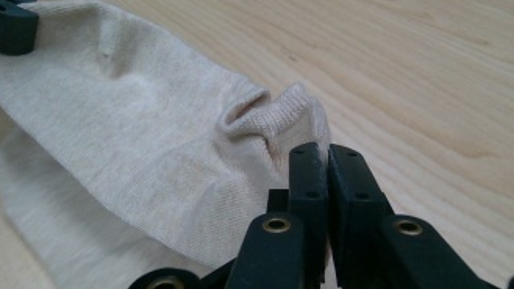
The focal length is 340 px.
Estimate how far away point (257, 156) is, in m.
0.13
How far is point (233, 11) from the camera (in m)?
0.27
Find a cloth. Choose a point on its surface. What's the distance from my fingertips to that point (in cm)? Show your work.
Where the fingertips would meet: pixel (321, 180), depth ≈ 11.2 cm
Cloth: pixel (142, 160), depth ≈ 13.5 cm
Ahead = object depth − fingertip depth = 13.5 − 11.2 = 2.3 cm
Right of the fingertips ≈ -6.9 cm
Down from the fingertips ≈ -0.7 cm
Distance = √(ahead² + right² + down²) = √(2.3² + (-6.9)² + (-0.7)²) = 7.3 cm
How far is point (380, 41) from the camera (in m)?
0.25
